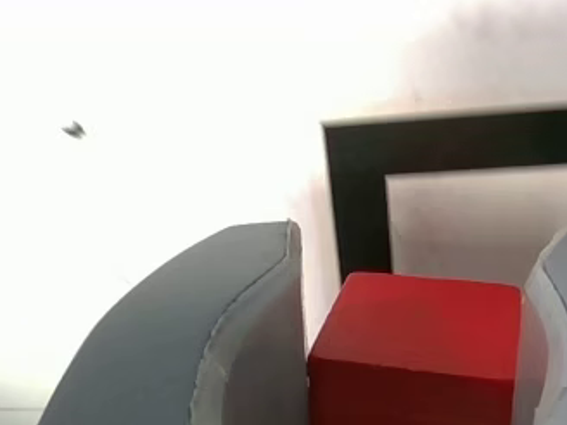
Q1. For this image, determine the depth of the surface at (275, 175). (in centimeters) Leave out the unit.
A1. 21.5

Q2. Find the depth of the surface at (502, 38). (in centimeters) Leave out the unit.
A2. 18.7

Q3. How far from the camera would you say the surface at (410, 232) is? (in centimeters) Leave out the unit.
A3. 21.4

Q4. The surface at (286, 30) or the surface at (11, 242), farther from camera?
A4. surface at (11, 242)

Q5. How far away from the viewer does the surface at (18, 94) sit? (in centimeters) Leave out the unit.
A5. 22.2

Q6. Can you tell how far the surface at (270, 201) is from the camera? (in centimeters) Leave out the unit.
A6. 21.9

